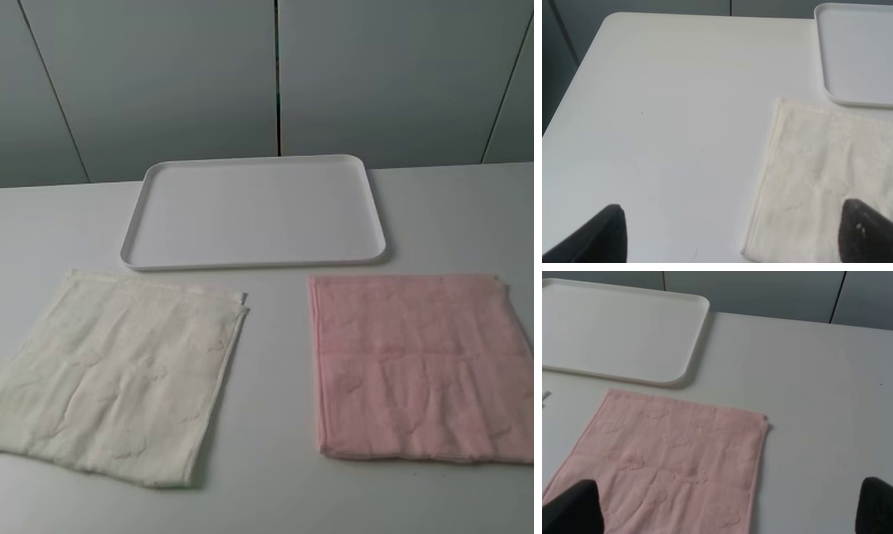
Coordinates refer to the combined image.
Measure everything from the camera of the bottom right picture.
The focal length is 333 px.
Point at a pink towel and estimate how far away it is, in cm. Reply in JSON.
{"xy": [674, 463], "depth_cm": 41.5}
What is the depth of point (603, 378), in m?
0.507
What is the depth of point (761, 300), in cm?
70.6
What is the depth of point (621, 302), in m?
0.635
